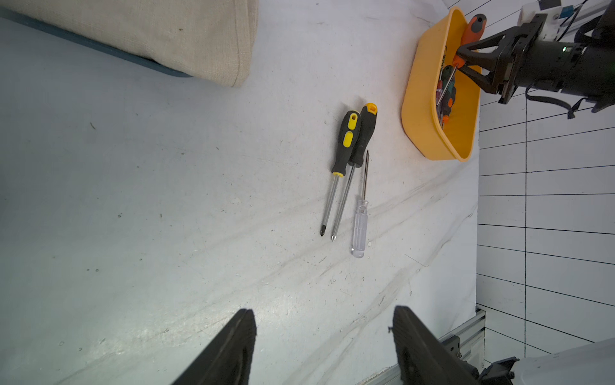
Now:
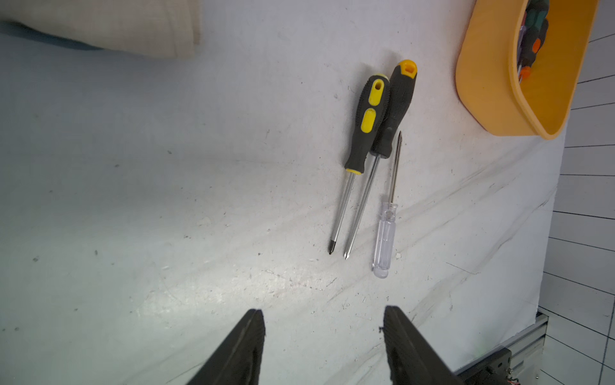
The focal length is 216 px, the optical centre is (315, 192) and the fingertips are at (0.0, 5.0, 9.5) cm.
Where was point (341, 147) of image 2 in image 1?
[328, 157]
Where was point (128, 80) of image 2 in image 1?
[198, 98]
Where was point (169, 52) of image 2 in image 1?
[231, 83]
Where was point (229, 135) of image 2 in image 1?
[256, 141]
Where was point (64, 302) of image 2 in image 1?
[133, 252]
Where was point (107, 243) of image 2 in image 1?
[169, 210]
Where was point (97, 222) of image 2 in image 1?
[164, 193]
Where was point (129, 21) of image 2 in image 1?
[216, 64]
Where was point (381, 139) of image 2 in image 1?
[356, 153]
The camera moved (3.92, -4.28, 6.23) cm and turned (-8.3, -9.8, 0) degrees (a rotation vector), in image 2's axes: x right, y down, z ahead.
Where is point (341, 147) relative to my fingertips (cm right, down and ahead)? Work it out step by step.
Same point in image 1: (328, 157)
Lens distortion: small
With the camera's turn undone = (328, 157) rotated by (8.3, 9.8, 0) degrees = (367, 122)
Disparity in x = 367 - 341 = 26 px
Pixels from centre = 367 - 315 = 52 px
Depth = (focal length * move right - pixels from centre * move ahead) / disparity = (216 * 3.92 - 52 * 6.23) / 26 = (846.72 - 323.96) / 26 = 522.76 / 26 = 20.1 cm
Right of the camera ≈ 2.3 cm
Down from the camera ≈ -4.0 cm
From the fingertips = (right, down, depth) - fingertips = (2.3, -4.0, 20.1) - (0.0, 5.0, 9.5) = (2.3, -9.0, 10.6) cm
Between the fingers? no
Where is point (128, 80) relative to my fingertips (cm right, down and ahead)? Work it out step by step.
Same point in image 1: (198, 98)
Lens distortion: small
With the camera's turn undone = (198, 98) rotated by (8.3, 9.8, 0) degrees = (236, 67)
Disparity in x = 236 - 128 = 108 px
Pixels from centre = 236 - 315 = -79 px
Depth = (focal length * move right - pixels from centre * move ahead) / disparity = (216 * 3.92 - (-79) * 6.23) / 108 = (846.72 - (-492.17)) / 108 = 1338.89 / 108 = 12.4 cm
Right of the camera ≈ -10.8 cm
Down from the camera ≈ -6.1 cm
From the fingertips = (right, down, depth) - fingertips = (-10.8, -6.1, 12.4) - (0.0, 5.0, 9.5) = (-10.8, -11.1, 2.9) cm
Between the fingers? no
